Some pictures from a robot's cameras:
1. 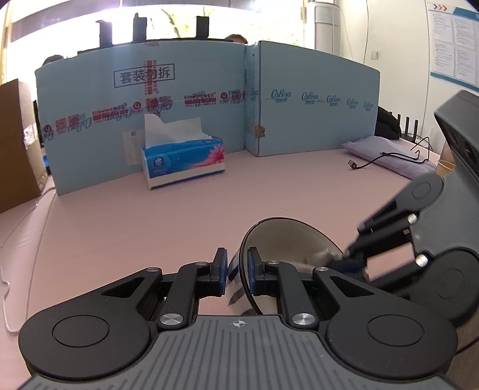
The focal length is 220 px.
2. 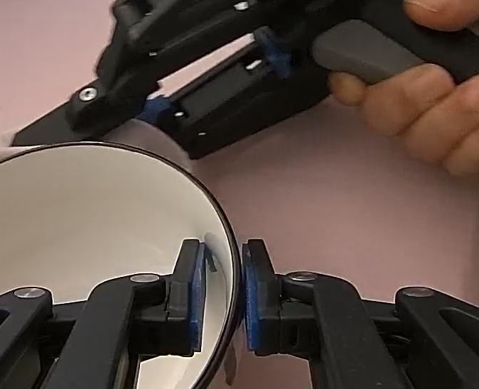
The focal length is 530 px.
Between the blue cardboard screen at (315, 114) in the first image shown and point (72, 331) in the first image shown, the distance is 61.3 cm.
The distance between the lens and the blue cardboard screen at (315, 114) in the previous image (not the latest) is 53.6 cm.
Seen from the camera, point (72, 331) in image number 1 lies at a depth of 4.1 cm.
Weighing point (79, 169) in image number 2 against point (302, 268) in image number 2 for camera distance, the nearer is point (79, 169) in image number 2.
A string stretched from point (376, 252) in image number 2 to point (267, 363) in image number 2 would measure 6.1 cm.
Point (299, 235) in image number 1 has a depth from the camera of 18.9 cm.
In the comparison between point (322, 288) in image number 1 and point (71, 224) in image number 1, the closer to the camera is point (322, 288) in image number 1.
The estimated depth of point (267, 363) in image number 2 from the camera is 16.8 cm.
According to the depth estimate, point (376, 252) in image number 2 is 19.6 cm from the camera.
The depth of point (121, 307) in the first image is 6.1 cm.
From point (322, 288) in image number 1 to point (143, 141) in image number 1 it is 45.7 cm.
